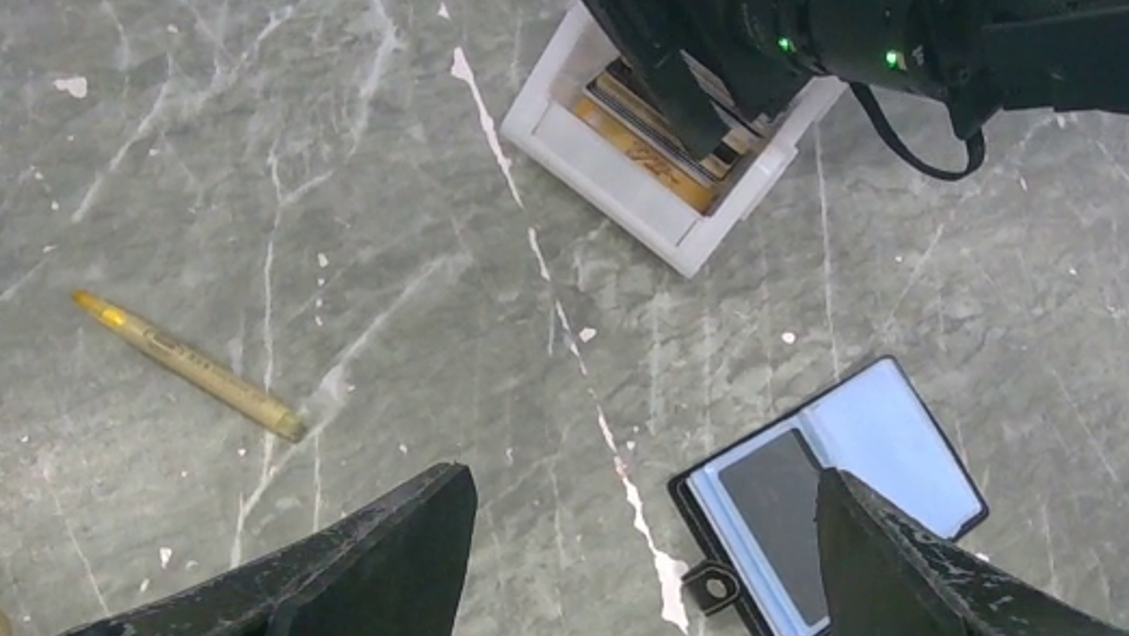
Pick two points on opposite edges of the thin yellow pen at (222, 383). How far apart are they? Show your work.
Real span ≈ 10.9 cm
Edges: (74, 293), (303, 433)
Apparent span = √((303 − 74)² + (433 − 293)²) = 268 px
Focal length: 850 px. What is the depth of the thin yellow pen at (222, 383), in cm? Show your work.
Distance from the camera = focal length × real span / apparent span = 850 × 10.9 / 268 = 34.6 cm
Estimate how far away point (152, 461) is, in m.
0.344
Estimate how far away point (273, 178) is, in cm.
40.0
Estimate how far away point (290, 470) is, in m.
0.360
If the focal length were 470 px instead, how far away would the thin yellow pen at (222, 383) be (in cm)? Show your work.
Distance from the camera = focal length × real span / apparent span = 470 × 10.9 / 268 = 19.1 cm
